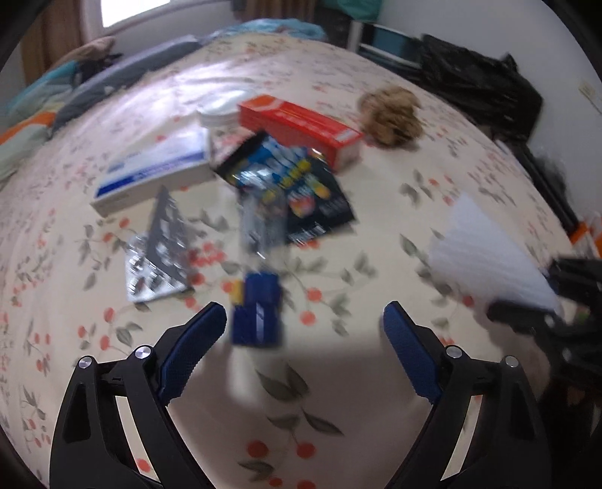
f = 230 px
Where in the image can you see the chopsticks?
Not visible.
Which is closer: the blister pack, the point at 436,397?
point at 436,397
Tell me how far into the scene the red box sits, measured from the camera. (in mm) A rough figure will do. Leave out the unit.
188
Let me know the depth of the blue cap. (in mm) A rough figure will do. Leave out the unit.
118
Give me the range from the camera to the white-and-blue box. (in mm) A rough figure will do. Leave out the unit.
173
